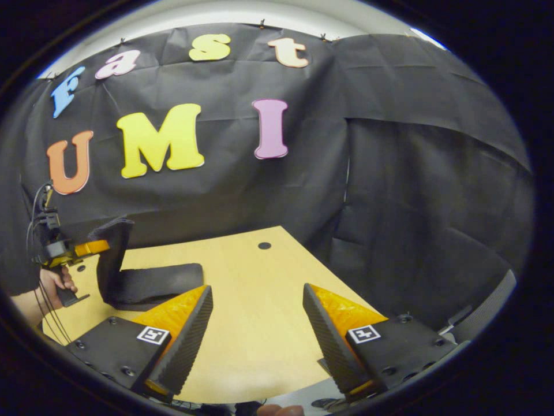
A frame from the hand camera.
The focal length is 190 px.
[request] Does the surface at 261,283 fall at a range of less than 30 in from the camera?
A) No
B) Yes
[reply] B) Yes
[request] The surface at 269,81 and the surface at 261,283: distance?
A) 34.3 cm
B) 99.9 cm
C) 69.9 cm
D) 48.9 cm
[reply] B) 99.9 cm
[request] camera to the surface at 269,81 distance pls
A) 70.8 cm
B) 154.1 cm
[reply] A) 70.8 cm
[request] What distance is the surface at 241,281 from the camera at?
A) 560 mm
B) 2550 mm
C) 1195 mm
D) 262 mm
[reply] A) 560 mm
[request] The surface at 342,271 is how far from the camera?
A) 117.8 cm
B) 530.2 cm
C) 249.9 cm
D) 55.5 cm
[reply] A) 117.8 cm
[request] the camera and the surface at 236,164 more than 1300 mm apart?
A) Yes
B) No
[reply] B) No
